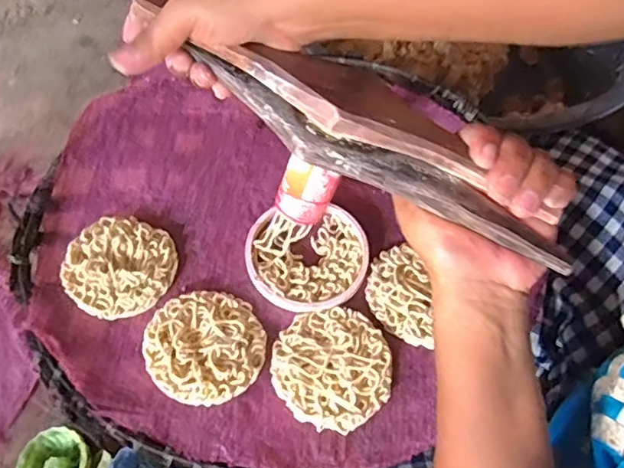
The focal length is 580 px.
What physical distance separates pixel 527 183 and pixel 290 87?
5.41 inches

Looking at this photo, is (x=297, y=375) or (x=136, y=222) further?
(x=136, y=222)

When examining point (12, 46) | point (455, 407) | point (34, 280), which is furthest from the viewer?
point (12, 46)

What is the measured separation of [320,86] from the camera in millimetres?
315

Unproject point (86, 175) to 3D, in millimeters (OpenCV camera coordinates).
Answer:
(-177, -46, 448)

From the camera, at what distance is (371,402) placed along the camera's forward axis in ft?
1.202

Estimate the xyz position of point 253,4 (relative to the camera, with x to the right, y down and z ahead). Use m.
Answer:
(-0.031, -0.123, 0.307)

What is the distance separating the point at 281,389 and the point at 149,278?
0.119 meters

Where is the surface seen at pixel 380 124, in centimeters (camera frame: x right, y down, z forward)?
(3.7, -5.9, 31.0)

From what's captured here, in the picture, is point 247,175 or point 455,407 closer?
point 455,407

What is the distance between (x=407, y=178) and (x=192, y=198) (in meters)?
0.188

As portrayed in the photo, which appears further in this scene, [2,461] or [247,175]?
[2,461]

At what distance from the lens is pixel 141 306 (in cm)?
39.3

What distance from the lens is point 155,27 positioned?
12.50 inches

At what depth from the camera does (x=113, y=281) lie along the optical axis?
396 mm

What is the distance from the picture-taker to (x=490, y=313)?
0.323 meters

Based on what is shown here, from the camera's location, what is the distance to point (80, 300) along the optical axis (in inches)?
15.39

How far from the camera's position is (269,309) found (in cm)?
40.3

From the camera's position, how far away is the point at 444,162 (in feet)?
1.042

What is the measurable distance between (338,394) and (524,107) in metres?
0.535

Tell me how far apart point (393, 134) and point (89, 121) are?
10.63 inches

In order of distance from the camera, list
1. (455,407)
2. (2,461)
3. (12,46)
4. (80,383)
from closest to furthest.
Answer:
(455,407)
(80,383)
(2,461)
(12,46)

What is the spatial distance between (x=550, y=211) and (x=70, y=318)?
30.7 centimetres
